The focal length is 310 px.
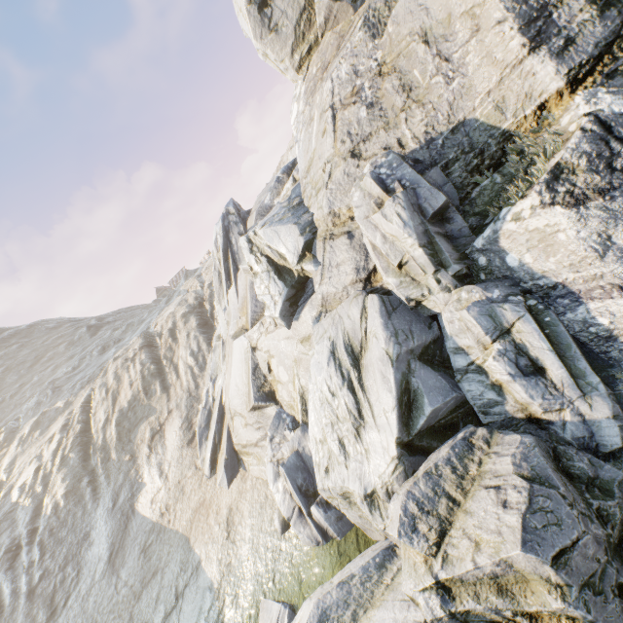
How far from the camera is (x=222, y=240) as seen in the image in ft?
67.2

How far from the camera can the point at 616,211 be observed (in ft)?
18.0

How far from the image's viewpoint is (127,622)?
15.1 metres

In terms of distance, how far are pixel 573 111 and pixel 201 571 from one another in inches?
799

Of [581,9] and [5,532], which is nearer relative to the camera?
[581,9]

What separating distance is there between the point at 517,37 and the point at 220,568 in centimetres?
1992

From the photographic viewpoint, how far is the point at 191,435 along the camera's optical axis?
22.4 metres

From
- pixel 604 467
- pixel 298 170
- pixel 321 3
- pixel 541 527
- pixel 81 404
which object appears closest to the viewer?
pixel 541 527

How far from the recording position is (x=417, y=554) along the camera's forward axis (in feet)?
18.5

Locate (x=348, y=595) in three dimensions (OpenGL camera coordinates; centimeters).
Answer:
(93, -725, -796)

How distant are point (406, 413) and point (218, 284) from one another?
698 inches

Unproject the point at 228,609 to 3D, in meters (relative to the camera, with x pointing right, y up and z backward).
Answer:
(-3.10, -11.13, -11.62)

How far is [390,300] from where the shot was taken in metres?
9.10

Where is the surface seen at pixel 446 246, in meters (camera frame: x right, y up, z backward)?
(3.23, 1.55, -7.46)

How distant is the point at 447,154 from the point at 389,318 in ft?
15.0

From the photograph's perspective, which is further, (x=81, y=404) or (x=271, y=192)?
(x=81, y=404)

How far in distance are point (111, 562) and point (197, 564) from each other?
8.42 m

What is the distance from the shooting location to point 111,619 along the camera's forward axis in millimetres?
15844

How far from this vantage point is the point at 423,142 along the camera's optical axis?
8.70m

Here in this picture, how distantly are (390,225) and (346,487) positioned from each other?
272 inches

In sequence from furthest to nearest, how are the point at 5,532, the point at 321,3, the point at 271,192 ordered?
the point at 5,532 → the point at 271,192 → the point at 321,3

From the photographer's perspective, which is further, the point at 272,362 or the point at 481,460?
the point at 272,362

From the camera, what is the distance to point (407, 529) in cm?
562
